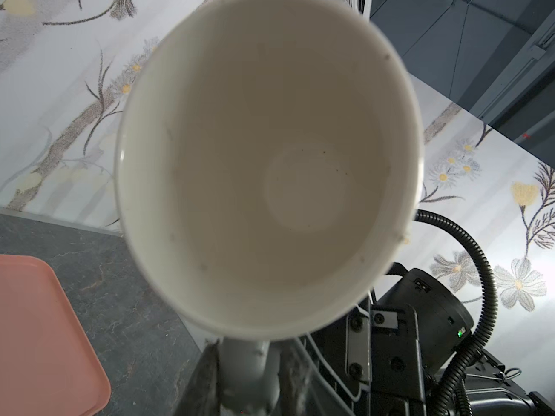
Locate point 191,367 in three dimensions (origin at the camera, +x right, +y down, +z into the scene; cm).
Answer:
(-20.0, 34.0, 65.7)

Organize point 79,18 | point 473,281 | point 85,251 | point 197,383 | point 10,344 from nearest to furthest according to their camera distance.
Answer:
point 197,383
point 10,344
point 79,18
point 85,251
point 473,281

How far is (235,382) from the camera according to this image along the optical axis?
0.08m

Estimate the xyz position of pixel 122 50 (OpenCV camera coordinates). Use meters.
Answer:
(-0.305, -0.289, 0.516)

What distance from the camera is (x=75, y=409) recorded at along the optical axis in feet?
1.22

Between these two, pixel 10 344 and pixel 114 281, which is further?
pixel 114 281

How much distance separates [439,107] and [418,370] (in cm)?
85.6

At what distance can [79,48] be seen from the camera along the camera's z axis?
457 millimetres

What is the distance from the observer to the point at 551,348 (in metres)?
0.70

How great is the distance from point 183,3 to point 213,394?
2.185 feet

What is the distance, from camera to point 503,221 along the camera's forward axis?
30.22 inches

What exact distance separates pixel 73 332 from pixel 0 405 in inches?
5.59

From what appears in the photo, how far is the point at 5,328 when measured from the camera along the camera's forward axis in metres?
0.36

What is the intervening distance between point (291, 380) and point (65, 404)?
17.78 inches

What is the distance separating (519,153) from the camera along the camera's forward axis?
2.590 ft

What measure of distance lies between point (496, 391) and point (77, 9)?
0.72 meters

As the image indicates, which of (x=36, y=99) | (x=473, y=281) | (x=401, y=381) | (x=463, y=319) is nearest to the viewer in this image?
(x=401, y=381)

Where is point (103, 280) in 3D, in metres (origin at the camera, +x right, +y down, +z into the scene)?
(-0.382, 0.149, 0.599)

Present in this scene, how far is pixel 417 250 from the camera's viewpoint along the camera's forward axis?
0.79 metres

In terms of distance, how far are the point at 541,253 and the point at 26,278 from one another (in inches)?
42.31

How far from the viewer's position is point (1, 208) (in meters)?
0.52

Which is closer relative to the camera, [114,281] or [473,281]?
[114,281]

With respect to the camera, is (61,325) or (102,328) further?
(102,328)
